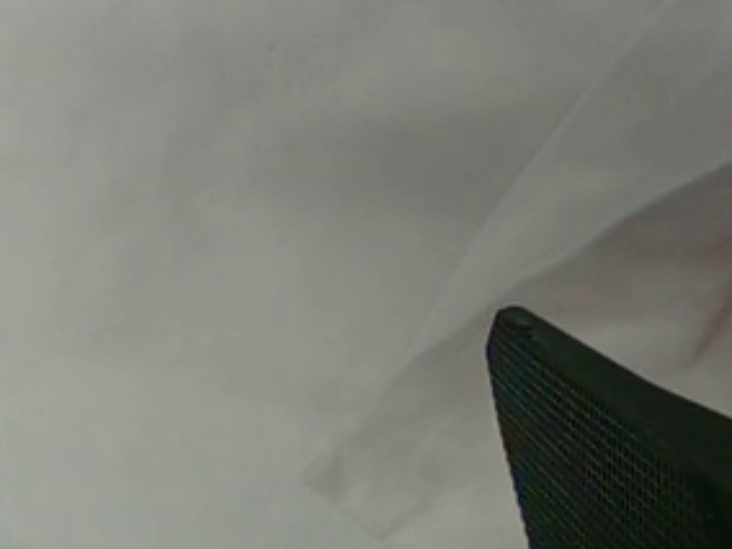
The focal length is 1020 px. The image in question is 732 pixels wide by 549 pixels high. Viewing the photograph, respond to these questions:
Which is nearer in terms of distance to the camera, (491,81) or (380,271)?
(491,81)

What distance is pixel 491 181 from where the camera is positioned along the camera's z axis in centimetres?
20.7

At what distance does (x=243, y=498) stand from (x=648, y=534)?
0.177 meters

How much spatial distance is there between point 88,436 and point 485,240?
0.126 metres

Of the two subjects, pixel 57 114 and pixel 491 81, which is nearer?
pixel 491 81

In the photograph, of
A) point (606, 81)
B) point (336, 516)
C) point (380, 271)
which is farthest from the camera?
point (336, 516)

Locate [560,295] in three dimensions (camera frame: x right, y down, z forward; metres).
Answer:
(0.039, 0.004, 0.213)

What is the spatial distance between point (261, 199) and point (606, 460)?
13.1 cm

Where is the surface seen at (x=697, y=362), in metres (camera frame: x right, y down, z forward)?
(0.064, 0.017, 0.210)

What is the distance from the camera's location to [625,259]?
8.10 inches

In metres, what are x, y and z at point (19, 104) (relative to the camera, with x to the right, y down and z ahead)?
(-0.083, -0.041, 0.234)

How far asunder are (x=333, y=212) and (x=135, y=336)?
0.218 feet

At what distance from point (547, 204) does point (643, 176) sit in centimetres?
1.9

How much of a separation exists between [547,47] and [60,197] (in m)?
0.121

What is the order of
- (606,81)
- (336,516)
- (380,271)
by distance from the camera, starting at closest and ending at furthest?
(606,81), (380,271), (336,516)

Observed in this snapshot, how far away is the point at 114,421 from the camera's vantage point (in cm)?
26.6

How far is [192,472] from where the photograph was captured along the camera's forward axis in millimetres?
266

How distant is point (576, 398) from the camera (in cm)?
11.8

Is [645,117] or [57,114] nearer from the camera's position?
[645,117]

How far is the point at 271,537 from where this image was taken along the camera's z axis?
10.46 inches

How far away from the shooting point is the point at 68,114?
0.231 meters

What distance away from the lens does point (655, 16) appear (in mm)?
185

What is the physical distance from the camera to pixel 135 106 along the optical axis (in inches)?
8.83
